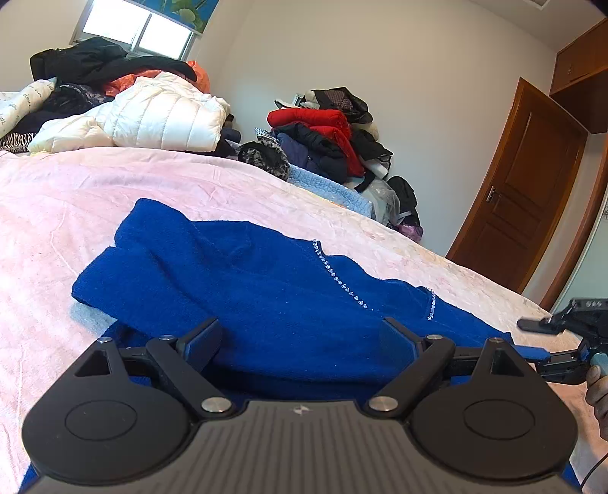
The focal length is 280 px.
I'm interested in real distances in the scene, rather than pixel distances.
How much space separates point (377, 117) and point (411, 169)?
1.667ft

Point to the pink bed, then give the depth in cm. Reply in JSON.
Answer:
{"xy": [57, 213], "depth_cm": 19.5}

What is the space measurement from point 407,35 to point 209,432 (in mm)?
2756

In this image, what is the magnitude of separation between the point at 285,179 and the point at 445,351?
721mm

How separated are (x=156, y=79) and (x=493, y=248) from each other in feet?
8.433

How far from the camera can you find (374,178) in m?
1.903

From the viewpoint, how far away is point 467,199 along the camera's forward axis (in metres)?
2.060

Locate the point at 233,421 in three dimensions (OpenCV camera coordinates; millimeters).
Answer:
(-15, 37, 54)

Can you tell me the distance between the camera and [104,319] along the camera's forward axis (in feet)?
0.436

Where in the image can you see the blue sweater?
(266, 289)

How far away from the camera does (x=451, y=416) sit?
5.1cm

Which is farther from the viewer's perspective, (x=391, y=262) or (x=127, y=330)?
(x=391, y=262)

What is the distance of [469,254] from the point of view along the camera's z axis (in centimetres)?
213.9

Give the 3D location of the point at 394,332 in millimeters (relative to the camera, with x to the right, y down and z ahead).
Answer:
(40, 34, 114)

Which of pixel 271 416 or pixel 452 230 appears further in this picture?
pixel 452 230

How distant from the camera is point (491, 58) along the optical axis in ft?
5.256

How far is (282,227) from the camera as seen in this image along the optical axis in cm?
38.7

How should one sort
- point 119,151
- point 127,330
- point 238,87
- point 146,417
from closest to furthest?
1. point 146,417
2. point 127,330
3. point 119,151
4. point 238,87

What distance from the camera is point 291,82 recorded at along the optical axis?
221.0 centimetres
